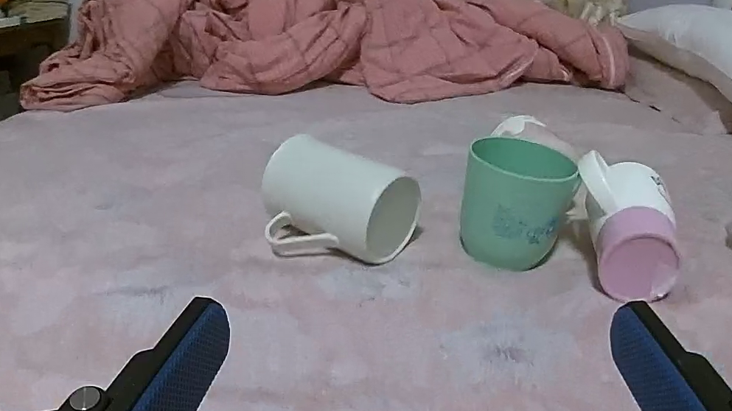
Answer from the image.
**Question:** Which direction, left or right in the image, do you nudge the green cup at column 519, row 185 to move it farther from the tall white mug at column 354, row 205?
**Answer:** right

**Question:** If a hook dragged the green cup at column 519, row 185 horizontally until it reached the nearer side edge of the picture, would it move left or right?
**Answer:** right

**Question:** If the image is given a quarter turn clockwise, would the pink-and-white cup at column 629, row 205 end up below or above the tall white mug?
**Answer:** below

